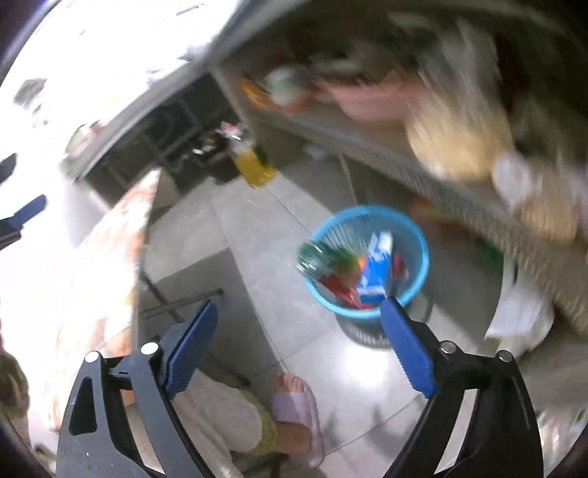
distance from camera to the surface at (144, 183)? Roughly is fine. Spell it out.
Forty-nine centimetres.
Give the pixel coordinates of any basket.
(422, 253)
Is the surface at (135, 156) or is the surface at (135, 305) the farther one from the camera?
The surface at (135, 156).
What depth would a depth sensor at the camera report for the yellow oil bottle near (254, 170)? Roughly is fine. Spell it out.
One hundred nine centimetres.
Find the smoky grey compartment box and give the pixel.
Can't see any smoky grey compartment box.
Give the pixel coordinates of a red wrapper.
(338, 288)
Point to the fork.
Fork not visible.
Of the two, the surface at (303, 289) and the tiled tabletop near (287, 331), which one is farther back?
No tiled tabletop visible.
